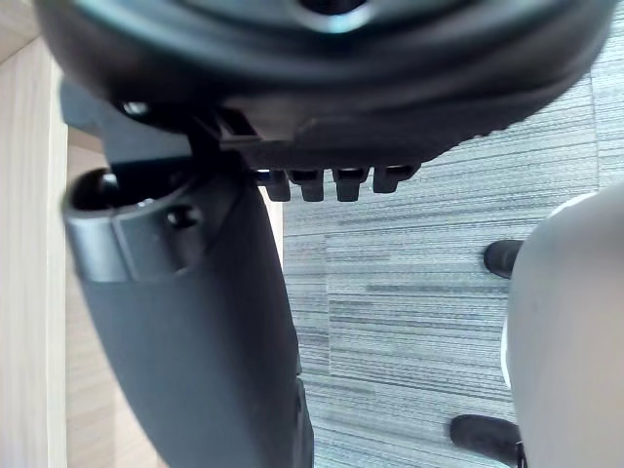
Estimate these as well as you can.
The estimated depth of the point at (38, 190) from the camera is 0.321 m.
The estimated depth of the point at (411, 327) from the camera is 0.586 m.
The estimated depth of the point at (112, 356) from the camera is 0.060 m.
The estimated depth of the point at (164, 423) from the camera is 0.064 m.
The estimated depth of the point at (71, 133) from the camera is 0.330 m.
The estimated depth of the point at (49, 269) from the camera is 0.307 m.
